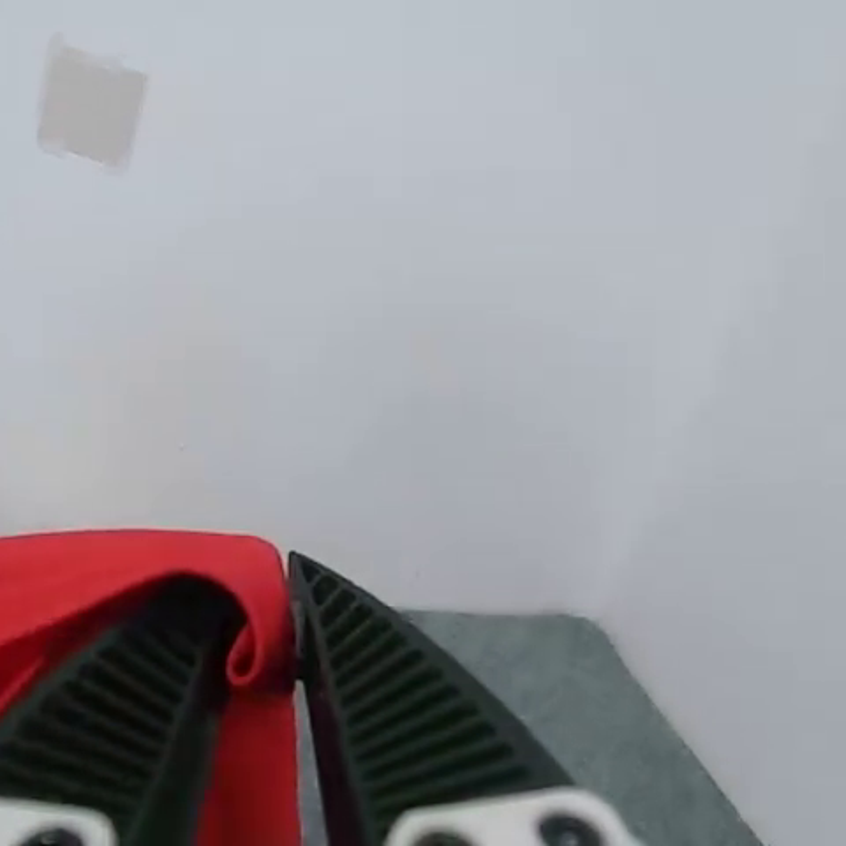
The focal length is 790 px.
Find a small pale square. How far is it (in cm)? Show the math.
Location: (92, 101)
Edges: (75, 155), (100, 58)
Apparent size = sqrt((100 - 75)^2 + (155 - 58)^2) = 100 px
Actual size: about 6.0 cm
Depth = focal length * actual size / apparent size = 790 * 6.0 / 100 = 47.4 cm
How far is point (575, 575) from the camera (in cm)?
77.1
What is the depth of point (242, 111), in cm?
51.9
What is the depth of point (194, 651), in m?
0.105
